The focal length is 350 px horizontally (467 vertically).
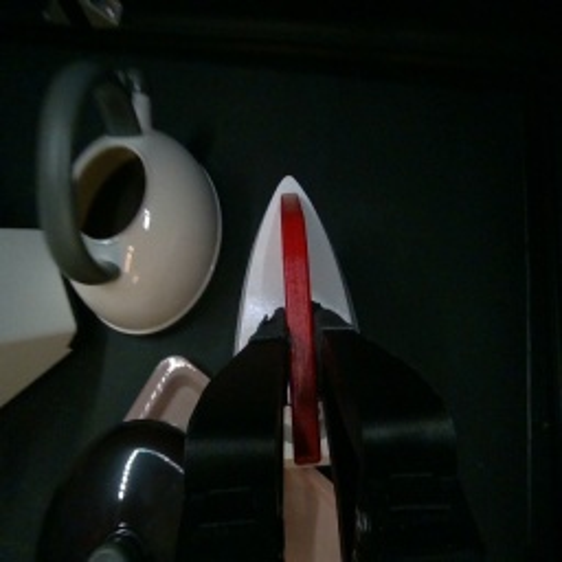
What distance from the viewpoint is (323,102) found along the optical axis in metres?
0.292

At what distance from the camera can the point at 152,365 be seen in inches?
10.33

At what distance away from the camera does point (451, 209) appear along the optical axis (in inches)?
10.43

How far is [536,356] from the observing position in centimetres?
24.1

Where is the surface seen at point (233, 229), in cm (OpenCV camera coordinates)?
(-3.9, -3.0, 27.8)

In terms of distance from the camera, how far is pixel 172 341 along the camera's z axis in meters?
0.264

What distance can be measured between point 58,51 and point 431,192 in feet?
1.119

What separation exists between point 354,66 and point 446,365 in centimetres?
19.6

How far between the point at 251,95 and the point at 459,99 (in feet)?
0.573

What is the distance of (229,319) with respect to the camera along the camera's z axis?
10.37 inches

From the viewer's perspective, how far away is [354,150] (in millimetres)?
281

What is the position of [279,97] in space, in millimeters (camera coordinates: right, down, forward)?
(-3, -118, 297)

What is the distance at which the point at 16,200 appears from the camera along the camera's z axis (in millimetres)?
286

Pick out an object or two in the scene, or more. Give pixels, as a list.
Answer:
- white kettle (137, 222)
- iron (290, 275)

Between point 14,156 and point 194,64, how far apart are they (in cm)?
16.6
